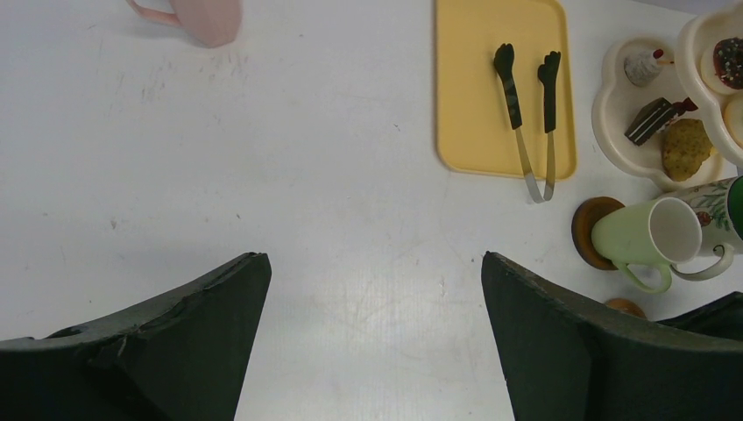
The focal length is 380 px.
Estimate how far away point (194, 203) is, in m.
0.450
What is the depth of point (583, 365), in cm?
7.6
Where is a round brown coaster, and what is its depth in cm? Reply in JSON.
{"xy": [597, 206], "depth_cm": 55.9}
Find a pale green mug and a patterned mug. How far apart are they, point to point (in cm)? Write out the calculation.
Pale green mug: pixel (646, 234), depth ≈ 45.2 cm
Patterned mug: pixel (713, 199), depth ≈ 49.2 cm
Offset across the image ≈ 12.6 cm
Depth offset = 49.2 − 45.2 = 4.0 cm
Total distance = √(offset across the image² + depth offset²) = √(12.6² + 4.0²) = 13.2 cm
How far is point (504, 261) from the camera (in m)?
0.129
